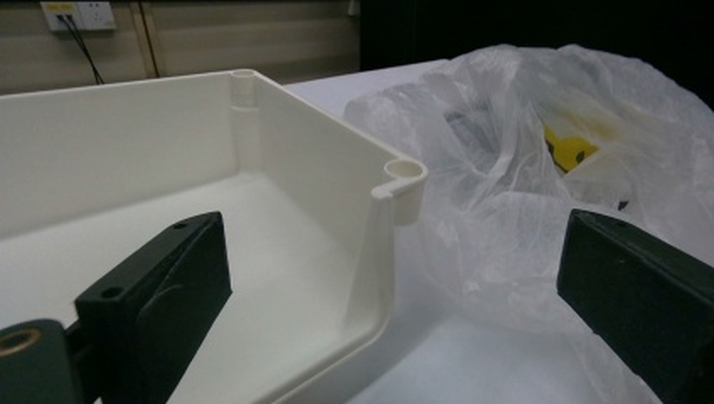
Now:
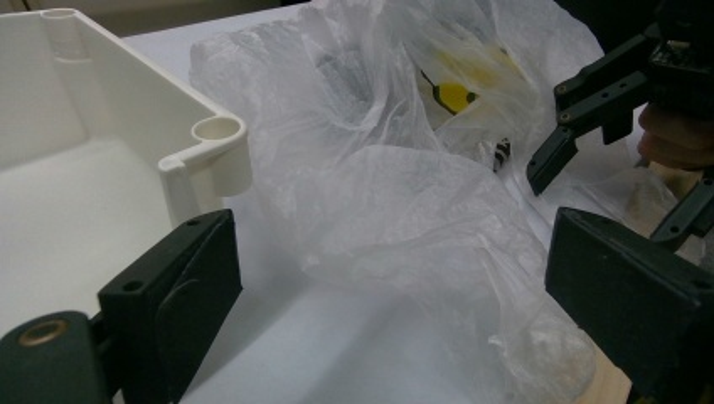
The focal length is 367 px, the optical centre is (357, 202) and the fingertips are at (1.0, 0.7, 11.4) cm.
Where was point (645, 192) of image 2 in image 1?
out of view
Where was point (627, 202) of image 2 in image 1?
out of view
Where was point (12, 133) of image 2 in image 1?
[187, 164]
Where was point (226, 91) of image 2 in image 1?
[387, 140]
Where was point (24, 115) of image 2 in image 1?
[199, 150]
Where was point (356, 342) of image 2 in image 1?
[497, 372]
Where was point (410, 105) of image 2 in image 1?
[539, 156]
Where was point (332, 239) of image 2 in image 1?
[491, 270]
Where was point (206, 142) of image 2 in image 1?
[400, 178]
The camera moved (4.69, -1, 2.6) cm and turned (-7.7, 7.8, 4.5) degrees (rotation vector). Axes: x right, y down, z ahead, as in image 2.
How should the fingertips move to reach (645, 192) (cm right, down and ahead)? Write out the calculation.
Same point in image 1: out of view, so can't triangulate
Depth: about 24.9 cm
Right of the camera: about 19.8 cm
Down from the camera: about -0.7 cm
From the fingertips = (right, down, depth) - fingertips = (19.8, -0.7, 24.9) - (1.0, 0.7, 11.4) = (18.8, -1.4, 13.5) cm
Between the fingers? no
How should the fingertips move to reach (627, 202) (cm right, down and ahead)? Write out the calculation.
Same point in image 1: out of view, so can't triangulate
Depth: about 24.3 cm
Right of the camera: about 18.1 cm
Down from the camera: about 0.0 cm
From the fingertips = (right, down, depth) - fingertips = (18.1, 0.0, 24.3) - (1.0, 0.7, 11.4) = (17.1, -0.7, 12.9) cm
Between the fingers? no
